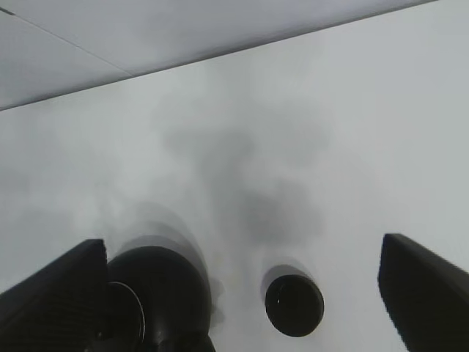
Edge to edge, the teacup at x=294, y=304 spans 2 inches.
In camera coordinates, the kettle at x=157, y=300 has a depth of 13 inches.
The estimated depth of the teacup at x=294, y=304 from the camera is 13 inches.
